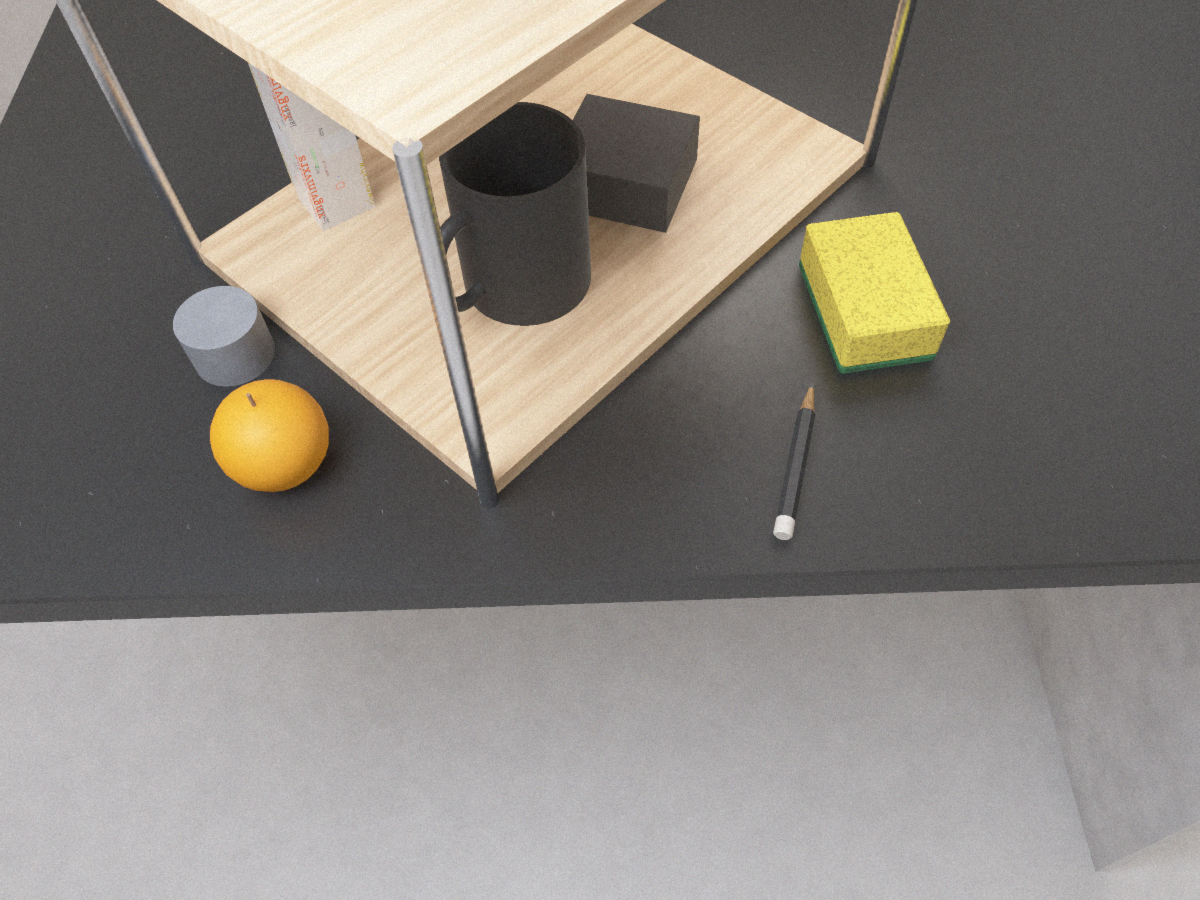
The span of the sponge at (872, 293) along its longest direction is 0.10 m.
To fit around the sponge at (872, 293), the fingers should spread 0.07 m.
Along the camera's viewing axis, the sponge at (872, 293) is 0.62 m out.
